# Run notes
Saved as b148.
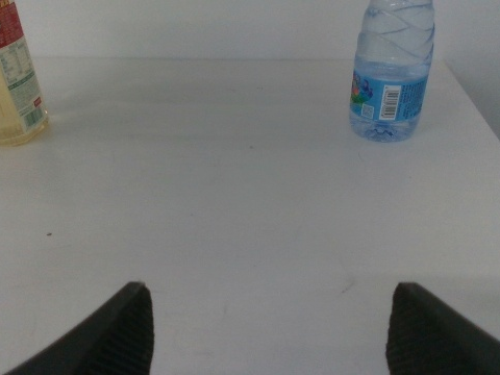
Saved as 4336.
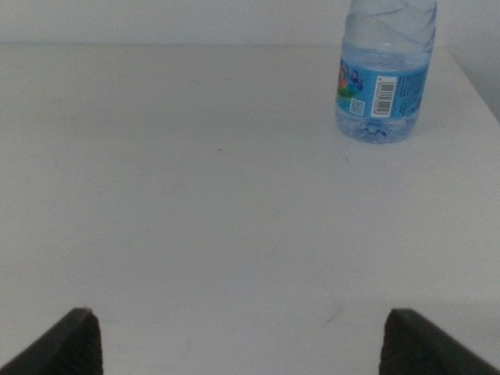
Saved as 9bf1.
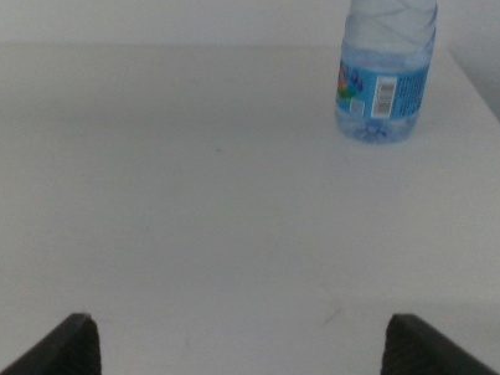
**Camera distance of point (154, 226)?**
It's about 36.3 cm away.

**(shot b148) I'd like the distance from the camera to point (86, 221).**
Maybe 35.4 cm.

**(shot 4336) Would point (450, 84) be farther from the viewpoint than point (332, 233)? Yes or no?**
yes

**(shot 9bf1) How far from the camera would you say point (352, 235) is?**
I'd say 36.0 cm.

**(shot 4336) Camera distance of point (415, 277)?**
Looks like 32.6 cm.

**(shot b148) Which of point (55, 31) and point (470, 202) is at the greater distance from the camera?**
Point (55, 31), it's more distant.

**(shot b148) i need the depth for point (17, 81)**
I'd estimate 41.7 cm.

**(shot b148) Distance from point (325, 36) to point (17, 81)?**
My estimate is 36.9 cm.

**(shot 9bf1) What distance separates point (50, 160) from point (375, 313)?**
Best guess: 26.5 cm.

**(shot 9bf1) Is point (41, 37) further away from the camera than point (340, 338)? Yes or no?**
yes

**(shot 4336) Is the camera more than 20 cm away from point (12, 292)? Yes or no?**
yes

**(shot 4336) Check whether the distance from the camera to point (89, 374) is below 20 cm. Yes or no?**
yes

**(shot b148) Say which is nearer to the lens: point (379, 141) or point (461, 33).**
Point (379, 141) is in front.

